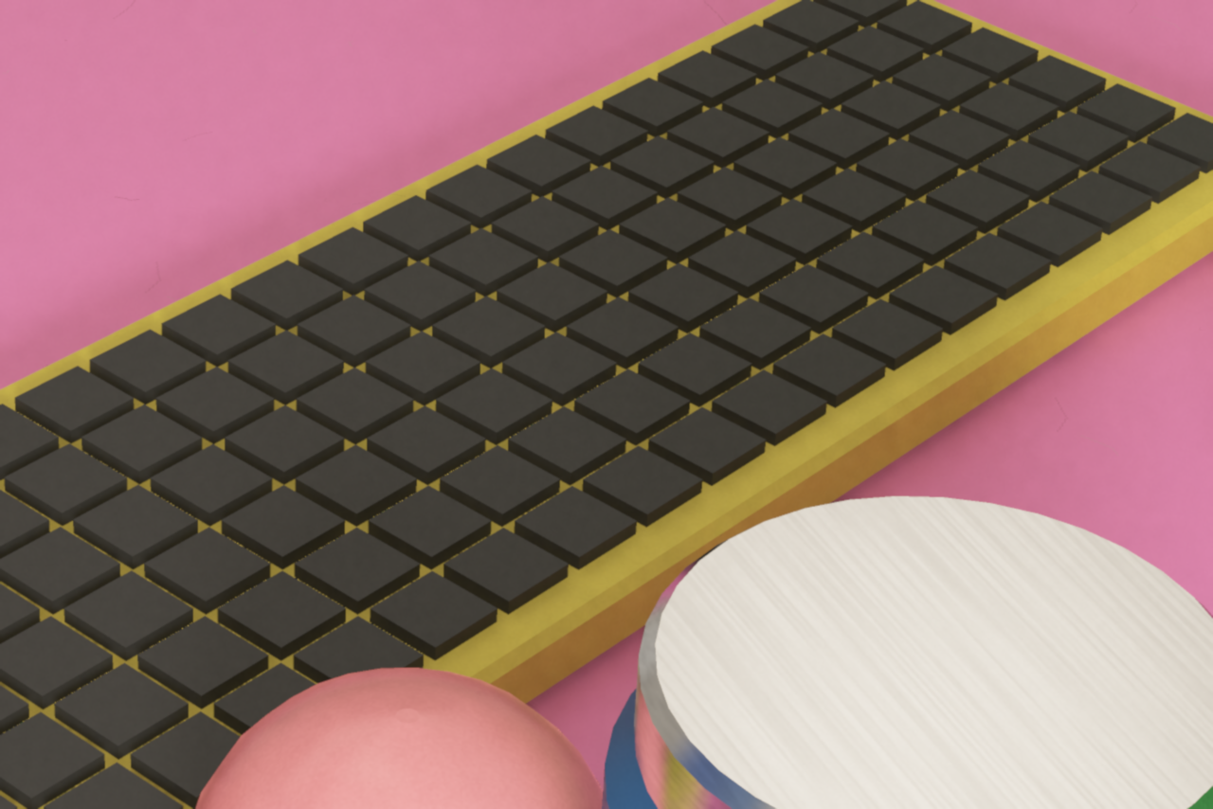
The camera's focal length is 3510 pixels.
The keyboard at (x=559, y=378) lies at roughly 688 millimeters from the camera.
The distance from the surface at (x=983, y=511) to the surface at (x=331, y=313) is 254 millimeters.
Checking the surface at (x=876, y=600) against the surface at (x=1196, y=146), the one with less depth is the surface at (x=876, y=600).
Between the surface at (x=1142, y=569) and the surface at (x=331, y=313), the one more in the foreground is the surface at (x=1142, y=569).
